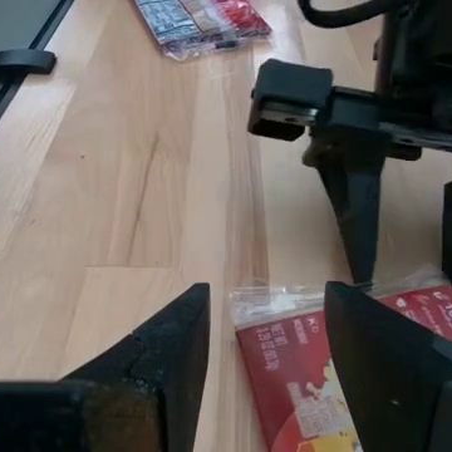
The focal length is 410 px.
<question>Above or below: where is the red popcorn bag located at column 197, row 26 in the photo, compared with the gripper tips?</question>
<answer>above</answer>
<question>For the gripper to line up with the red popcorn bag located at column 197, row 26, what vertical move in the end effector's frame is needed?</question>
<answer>9.6 centimetres up</answer>
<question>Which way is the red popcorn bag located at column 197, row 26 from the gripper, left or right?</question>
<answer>left</answer>
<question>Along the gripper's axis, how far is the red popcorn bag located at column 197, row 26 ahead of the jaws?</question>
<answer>approximately 30.4 centimetres</answer>
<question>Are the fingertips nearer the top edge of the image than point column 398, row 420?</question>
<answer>yes</answer>
